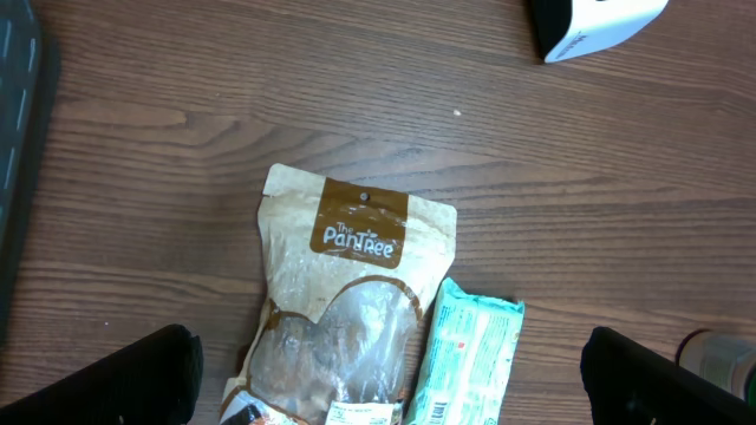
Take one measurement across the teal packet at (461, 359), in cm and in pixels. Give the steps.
Real span ≈ 7.4 cm
Edge pixels: (425, 350), (510, 373)
Span in the image = sqrt((510 - 425)^2 + (373 - 350)^2) = 88 px
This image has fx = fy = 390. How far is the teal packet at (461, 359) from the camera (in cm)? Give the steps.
Depth = focal length * real span / span in the image = 390 * 7.4 / 88 = 32.8 cm
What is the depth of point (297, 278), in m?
0.273
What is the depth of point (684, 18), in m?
0.368
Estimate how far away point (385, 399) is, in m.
0.289
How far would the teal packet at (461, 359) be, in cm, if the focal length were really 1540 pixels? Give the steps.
Depth = focal length * real span / span in the image = 1540 * 7.4 / 88 = 129.5 cm
